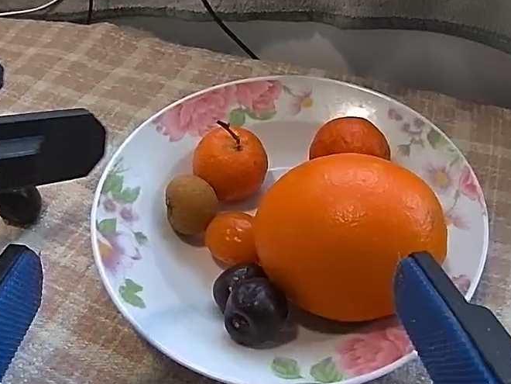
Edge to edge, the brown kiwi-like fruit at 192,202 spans 0.024 m.
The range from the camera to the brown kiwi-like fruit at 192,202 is 0.214 m.
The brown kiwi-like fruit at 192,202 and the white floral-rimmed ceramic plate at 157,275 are 0.039 m apart.
